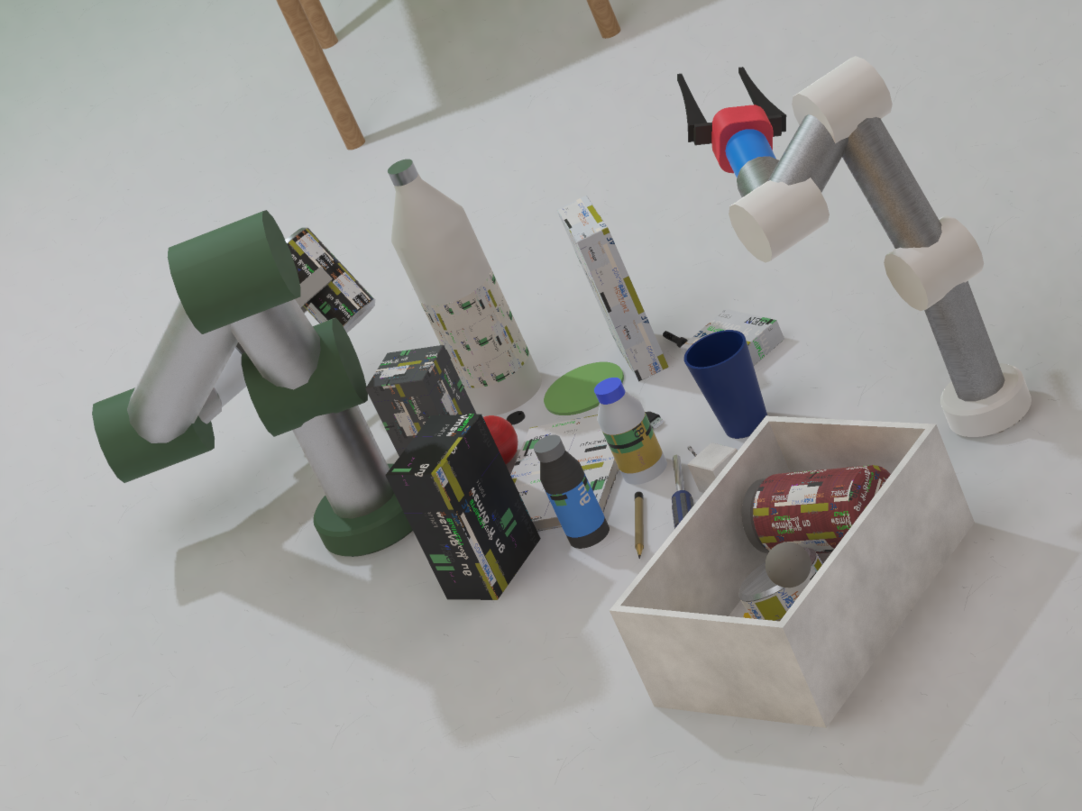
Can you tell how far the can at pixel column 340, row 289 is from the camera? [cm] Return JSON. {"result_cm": 371}
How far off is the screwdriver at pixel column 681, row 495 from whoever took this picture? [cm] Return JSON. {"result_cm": 334}
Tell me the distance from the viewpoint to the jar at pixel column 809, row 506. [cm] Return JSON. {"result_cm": 309}
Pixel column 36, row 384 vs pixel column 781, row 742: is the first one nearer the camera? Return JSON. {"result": false}
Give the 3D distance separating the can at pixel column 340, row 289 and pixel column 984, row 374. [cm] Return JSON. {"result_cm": 83}
